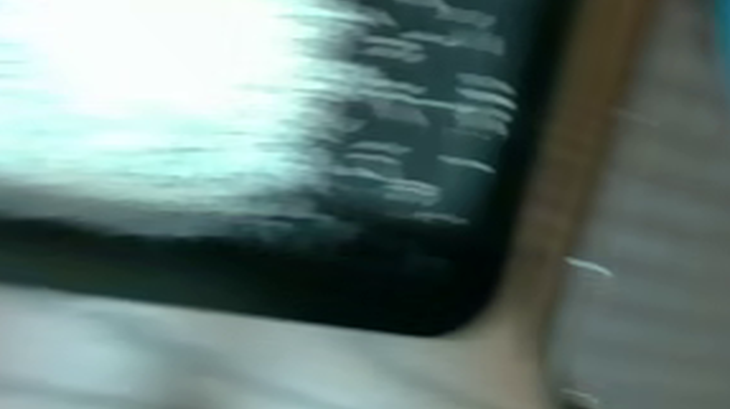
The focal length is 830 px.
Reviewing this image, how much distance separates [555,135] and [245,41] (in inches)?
4.29

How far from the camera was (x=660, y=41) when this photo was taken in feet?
0.942

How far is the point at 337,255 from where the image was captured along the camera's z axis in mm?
294

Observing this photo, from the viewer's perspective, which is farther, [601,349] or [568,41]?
[601,349]

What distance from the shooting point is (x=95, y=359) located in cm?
29.5

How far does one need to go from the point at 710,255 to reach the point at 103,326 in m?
0.224

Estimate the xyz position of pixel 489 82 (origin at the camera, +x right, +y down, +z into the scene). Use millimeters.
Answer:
(44, -42, 283)

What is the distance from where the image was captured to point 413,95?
0.282 metres

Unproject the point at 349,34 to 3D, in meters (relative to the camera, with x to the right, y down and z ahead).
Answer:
(-0.003, -0.055, 0.274)

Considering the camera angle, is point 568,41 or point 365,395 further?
point 365,395

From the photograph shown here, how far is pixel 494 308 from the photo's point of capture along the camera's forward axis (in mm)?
308

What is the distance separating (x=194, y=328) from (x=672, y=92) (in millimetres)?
189

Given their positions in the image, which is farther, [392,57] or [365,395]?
[365,395]

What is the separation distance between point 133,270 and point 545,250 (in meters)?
0.140

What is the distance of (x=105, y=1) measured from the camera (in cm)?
26.2

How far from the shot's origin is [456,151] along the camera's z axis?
0.948 ft

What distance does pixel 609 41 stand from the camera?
285mm

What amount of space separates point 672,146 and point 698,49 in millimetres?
37

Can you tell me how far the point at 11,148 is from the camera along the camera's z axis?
0.270 metres

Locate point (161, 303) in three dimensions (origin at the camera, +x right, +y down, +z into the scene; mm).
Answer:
(-61, 31, 274)

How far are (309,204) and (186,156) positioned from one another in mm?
41
